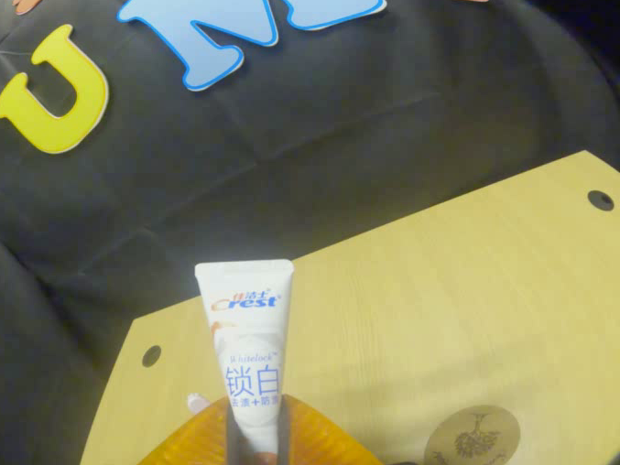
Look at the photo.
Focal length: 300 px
closer to viewer the toothpaste seen at [249, 341] vs the spot at pixel [102, 141]: The toothpaste seen at [249, 341].
closer to viewer the spot at pixel [473, 216] vs the spot at pixel [212, 427]: The spot at pixel [212, 427].
closer to viewer the spot at pixel [244, 109] vs the spot at pixel [23, 264]: The spot at pixel [244, 109].
